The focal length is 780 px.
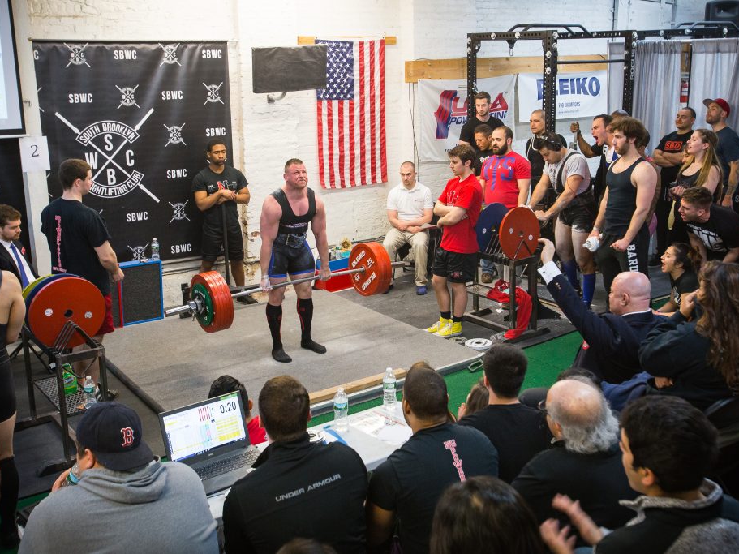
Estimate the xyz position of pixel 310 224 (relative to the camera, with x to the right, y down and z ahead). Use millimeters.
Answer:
(-505, -449, 6639)

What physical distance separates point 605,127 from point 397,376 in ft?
11.9

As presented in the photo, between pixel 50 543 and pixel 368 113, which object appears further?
pixel 368 113

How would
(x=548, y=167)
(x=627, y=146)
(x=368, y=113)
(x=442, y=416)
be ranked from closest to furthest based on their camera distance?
(x=442, y=416) → (x=627, y=146) → (x=548, y=167) → (x=368, y=113)

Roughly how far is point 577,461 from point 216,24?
6304 mm

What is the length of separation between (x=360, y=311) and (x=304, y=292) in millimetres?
1220

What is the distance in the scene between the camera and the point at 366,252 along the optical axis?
20.7 ft

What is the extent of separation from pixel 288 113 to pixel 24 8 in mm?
2641

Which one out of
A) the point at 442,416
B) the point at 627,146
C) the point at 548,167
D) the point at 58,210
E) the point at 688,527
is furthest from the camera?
the point at 548,167

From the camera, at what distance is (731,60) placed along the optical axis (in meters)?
8.47

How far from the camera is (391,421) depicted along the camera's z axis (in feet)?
12.6

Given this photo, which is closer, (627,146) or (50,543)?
(50,543)

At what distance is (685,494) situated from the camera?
7.11ft

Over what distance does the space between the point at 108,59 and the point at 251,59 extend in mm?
1405

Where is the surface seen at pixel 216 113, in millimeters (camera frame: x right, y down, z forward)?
(-1528, -1641, 7806)

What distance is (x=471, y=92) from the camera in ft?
28.7

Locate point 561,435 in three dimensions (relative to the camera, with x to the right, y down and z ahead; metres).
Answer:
(0.67, 0.55, 2.71)

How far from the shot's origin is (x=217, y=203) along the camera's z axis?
24.9 ft

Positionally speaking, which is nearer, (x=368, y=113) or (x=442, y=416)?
(x=442, y=416)

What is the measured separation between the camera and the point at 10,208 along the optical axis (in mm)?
5380

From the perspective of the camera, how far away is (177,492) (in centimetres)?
245

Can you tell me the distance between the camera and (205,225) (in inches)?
302

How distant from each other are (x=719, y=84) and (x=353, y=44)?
4079 mm
